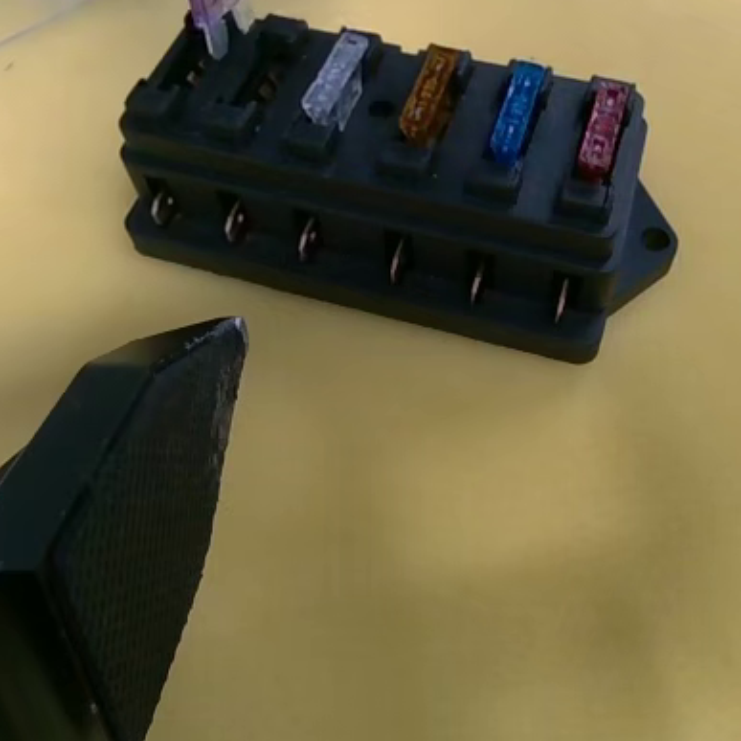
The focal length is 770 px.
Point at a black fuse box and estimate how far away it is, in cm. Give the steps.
Location: (435, 236)
Edges: (128, 108), (676, 242)
Size in pixels = √((676 - 128)² + (242 - 108)²) = 564 px
True size ≈ 10.7 cm
Distance from the camera = focal length · true size / size in pixels = 770 · 10.7 / 564 = 14.6 cm
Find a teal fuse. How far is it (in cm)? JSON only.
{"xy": [516, 121], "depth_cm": 13.4}
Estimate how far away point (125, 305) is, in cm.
15.2
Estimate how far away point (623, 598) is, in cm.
11.7
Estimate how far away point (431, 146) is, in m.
0.14
